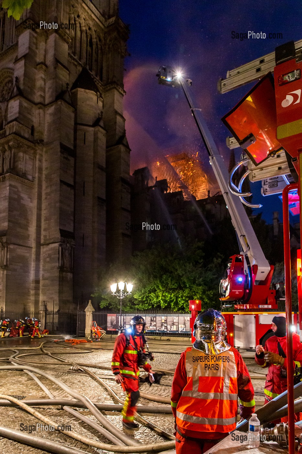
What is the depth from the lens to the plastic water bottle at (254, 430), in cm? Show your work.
Edge pixels: (254, 413), (253, 447)
Physical span parallel to the image plane ≈ 19.2 cm
Apparent span = √((254 − 253)² + (447 − 413)²) = 34 px
Focal length ≈ 340 px
Depth = focal length × physical span ÷ apparent span = 340 × 19.2 ÷ 34 = 192.0 cm
